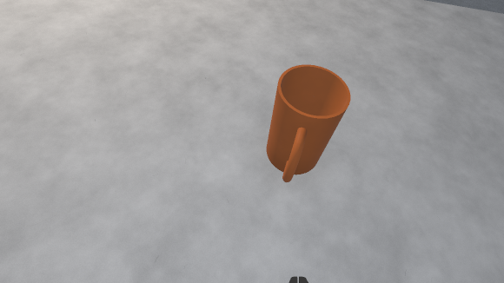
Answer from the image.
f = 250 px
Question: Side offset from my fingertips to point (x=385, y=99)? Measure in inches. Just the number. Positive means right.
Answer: 6.6

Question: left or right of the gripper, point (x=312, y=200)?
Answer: right

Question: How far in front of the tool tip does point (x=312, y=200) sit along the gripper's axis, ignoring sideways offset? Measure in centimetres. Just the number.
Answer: 18.3

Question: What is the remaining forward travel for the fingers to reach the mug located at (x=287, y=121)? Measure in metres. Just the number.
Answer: 0.147

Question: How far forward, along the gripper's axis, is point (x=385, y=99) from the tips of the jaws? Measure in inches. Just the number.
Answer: 13.3

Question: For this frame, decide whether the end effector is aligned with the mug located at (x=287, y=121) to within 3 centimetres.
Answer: no

